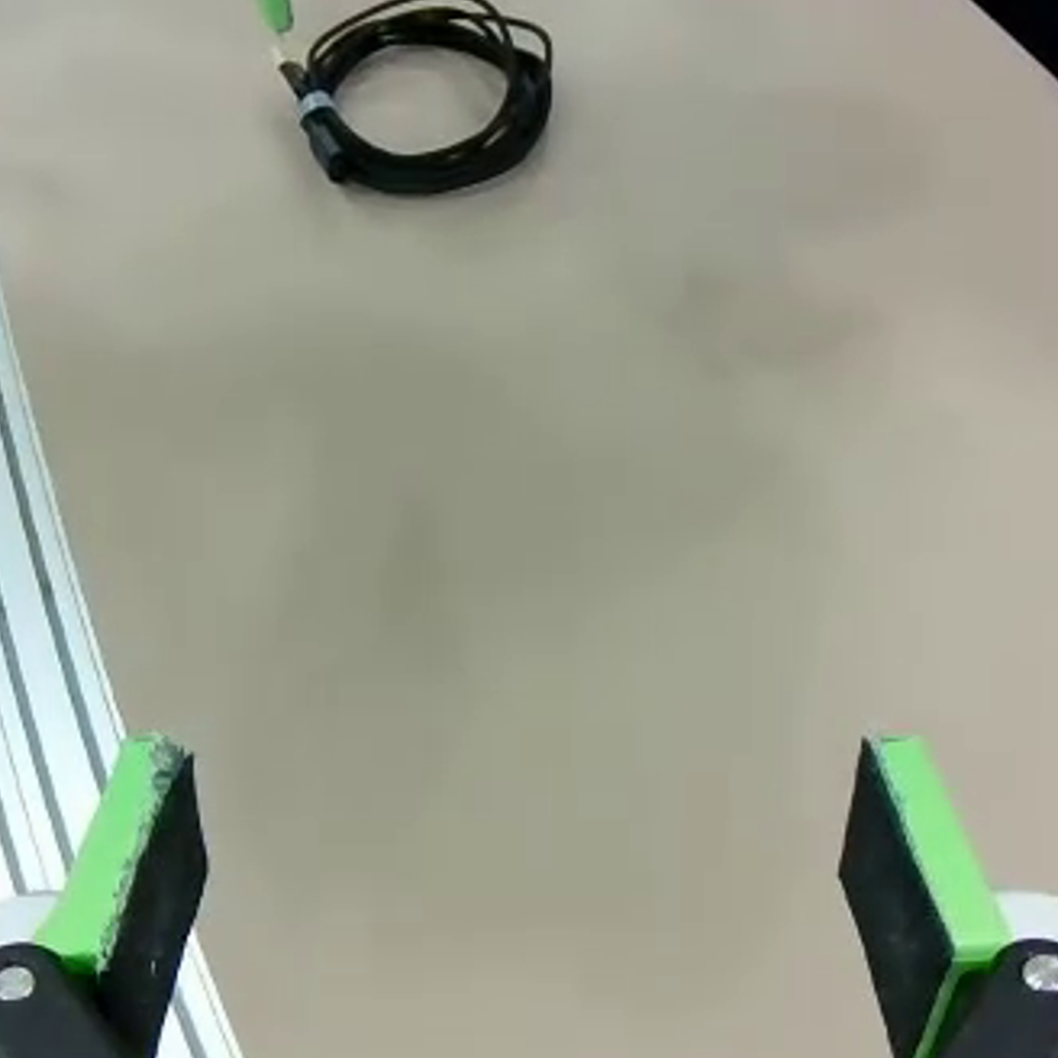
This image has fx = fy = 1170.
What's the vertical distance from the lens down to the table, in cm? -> 41.6
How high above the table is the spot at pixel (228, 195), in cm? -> 0.0
